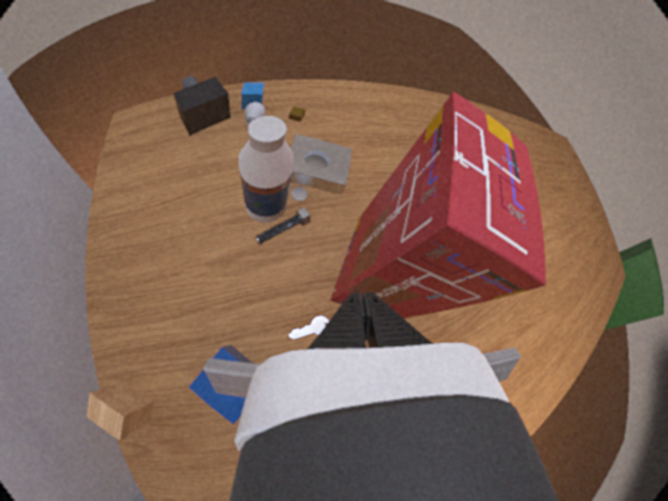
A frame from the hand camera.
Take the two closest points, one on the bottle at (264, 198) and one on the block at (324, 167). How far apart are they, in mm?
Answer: 14 mm
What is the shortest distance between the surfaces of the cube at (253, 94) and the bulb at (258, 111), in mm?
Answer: 10 mm
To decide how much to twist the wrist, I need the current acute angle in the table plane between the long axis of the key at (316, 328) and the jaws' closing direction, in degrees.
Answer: 28 deg
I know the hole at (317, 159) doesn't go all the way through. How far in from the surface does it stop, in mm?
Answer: 9 mm
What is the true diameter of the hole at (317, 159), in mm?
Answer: 32 mm
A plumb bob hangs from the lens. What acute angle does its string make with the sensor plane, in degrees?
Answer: 67 deg
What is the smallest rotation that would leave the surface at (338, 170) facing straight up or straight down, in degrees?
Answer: 0 deg
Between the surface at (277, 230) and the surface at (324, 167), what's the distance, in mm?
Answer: 105 mm
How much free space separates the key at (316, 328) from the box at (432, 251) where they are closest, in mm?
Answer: 20 mm
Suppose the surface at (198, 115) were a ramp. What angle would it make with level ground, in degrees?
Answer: 90 deg
